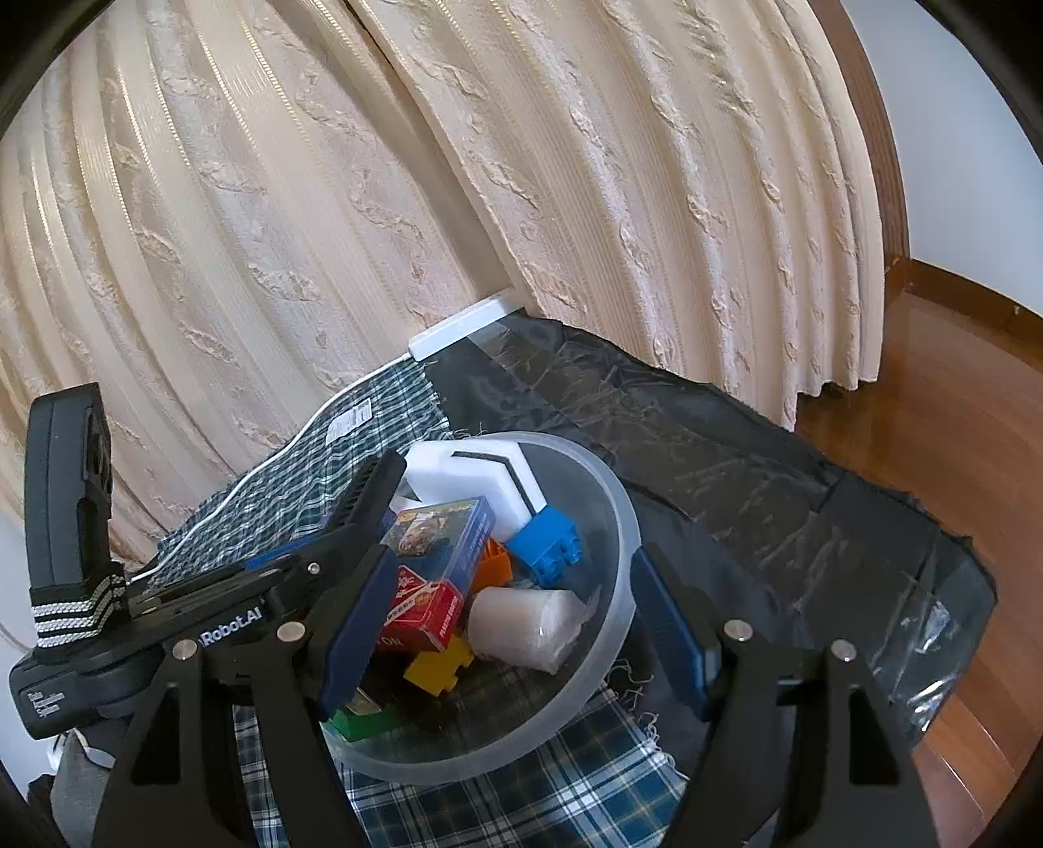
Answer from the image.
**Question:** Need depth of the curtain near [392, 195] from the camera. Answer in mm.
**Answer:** roughly 481 mm

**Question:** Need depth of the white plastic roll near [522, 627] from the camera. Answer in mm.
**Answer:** roughly 156 mm

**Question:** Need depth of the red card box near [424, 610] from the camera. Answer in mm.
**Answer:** roughly 151 mm

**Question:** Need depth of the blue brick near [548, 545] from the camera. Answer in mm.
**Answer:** roughly 192 mm

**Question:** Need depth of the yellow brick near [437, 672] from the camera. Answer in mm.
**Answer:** roughly 162 mm

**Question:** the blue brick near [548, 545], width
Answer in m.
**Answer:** roughly 0.032 m

